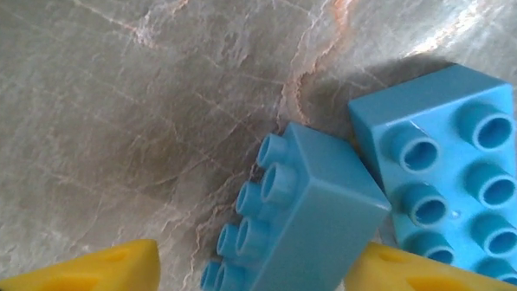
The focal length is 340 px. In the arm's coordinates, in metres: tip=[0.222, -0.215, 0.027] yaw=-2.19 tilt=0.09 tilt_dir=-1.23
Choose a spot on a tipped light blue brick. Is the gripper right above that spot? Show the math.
Tipped light blue brick: pixel (311, 233)
Spot straight below the gripper: (250, 255)
Offset right in the image ≈ 0.013 m
Offset up in the image ≈ 0.019 m
Image right, in the arm's axes = (cos(yaw), sin(yaw)) = (cos(-2.19), sin(-2.19)) = (-0.580, -0.814)
Image up, in the arm's axes = (-sin(yaw), cos(yaw)) = (0.814, -0.580)
Move = offset right * image right + offset up * image up = 0.013 * (-0.580, -0.814) + 0.019 * (0.814, -0.580) = (0.008, -0.022) m
New position = tip + move = (0.222, -0.215) + (0.008, -0.022) = (0.230, -0.237) m
Length of the move = sqrt(0.008^2 + (-0.022)^2) = 0.023 m
Lined up (within 0.02 m)? 0.023 >= 0.02, so no
